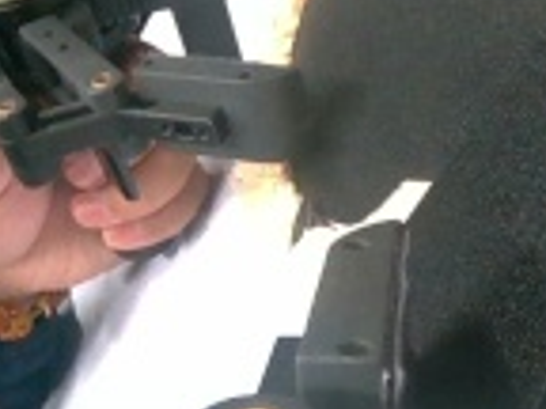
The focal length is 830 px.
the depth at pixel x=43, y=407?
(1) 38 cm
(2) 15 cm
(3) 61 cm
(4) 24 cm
1
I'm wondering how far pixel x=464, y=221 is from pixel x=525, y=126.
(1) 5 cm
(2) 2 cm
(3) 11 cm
2
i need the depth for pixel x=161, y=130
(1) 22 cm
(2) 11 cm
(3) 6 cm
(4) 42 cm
1
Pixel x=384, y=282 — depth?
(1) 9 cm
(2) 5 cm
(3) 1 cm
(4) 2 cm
1
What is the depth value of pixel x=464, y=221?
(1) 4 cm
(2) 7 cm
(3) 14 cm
3
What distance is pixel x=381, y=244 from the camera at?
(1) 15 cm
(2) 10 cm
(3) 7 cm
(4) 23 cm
2
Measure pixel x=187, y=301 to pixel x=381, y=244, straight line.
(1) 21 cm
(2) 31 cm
1
